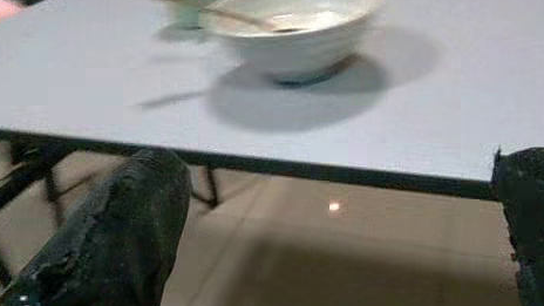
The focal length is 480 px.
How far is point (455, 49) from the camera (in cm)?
43.0
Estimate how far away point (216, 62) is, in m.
0.47
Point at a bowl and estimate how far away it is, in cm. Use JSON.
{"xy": [330, 9], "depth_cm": 45.8}
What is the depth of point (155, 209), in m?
0.08
